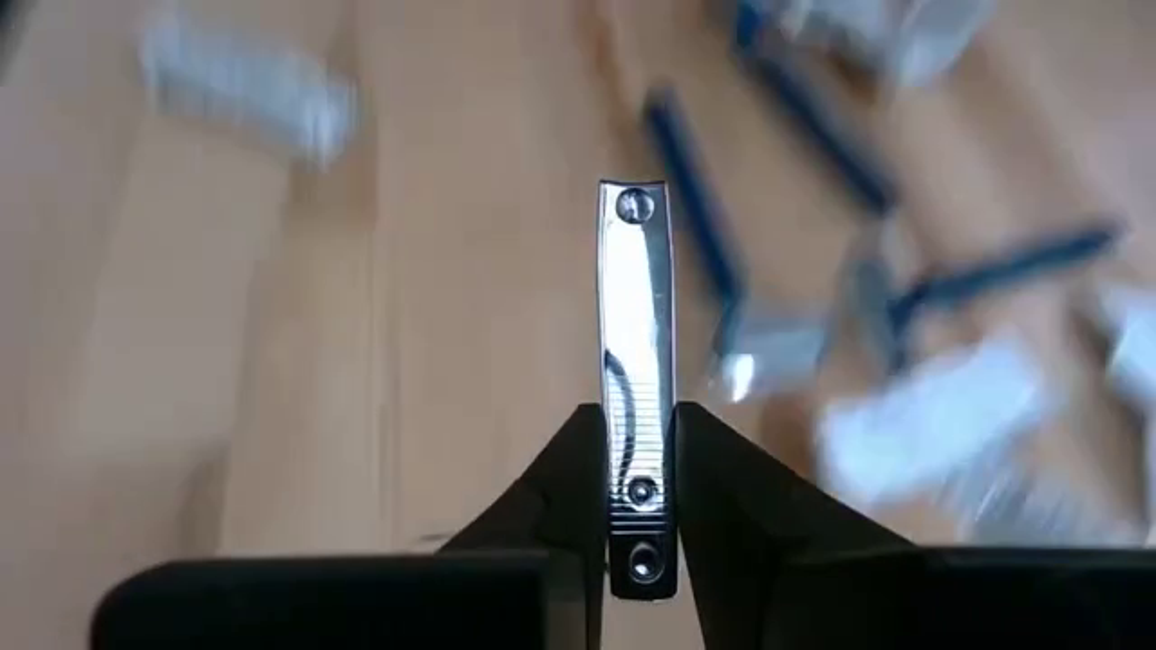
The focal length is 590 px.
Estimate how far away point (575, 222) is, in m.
0.198
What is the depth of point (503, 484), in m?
0.157
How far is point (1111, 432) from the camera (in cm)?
17.9
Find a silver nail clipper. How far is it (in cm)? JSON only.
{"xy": [636, 259], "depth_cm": 10.0}
